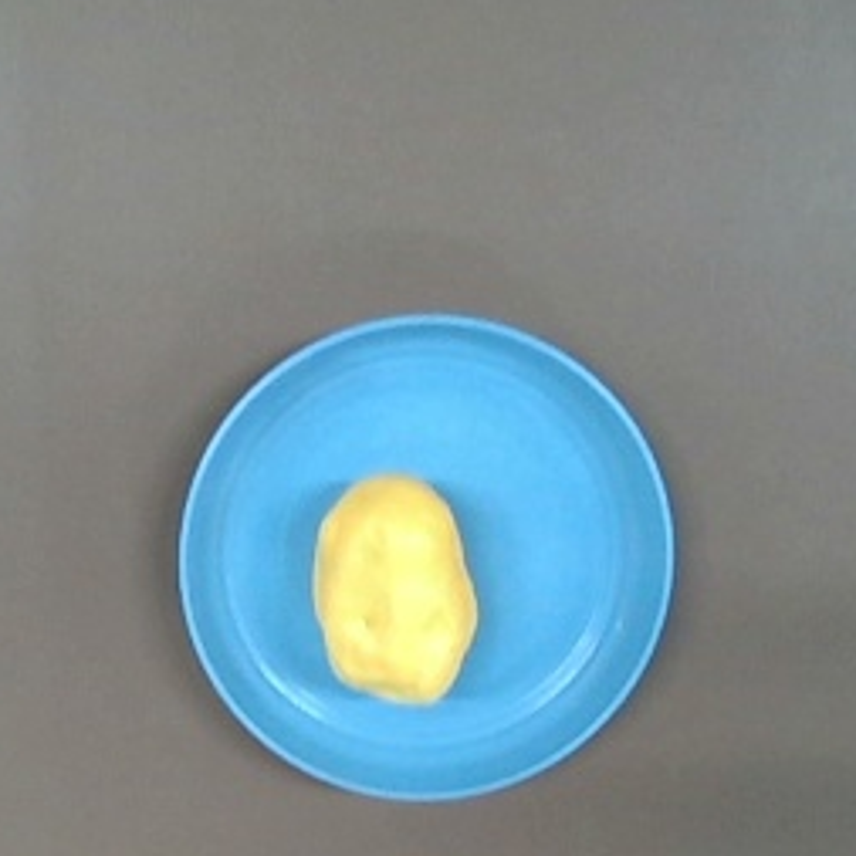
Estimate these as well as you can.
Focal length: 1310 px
Camera distance of the bumpy yellow potato, in centimeters? Digits only.
49.9
Distance between the blue plate seen at (471, 404) and the bumpy yellow potato seen at (390, 587) please
Give it in centimeters. Digits only.
8.6
If you measured the bumpy yellow potato with a tape, what would you get along its longest side, in centimeters? Digits only.
8.7
